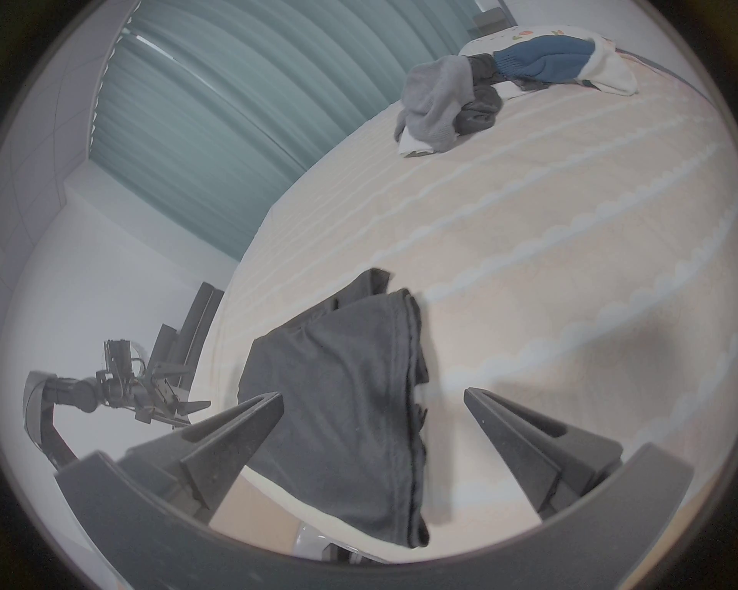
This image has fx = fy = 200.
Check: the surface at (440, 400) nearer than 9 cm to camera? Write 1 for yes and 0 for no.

0

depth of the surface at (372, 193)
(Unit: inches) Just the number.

13.5

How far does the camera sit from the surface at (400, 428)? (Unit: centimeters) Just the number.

12.4

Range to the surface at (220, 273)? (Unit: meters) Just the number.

2.084

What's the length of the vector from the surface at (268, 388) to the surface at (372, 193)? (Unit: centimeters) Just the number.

36.0

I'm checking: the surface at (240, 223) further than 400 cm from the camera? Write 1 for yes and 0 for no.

0

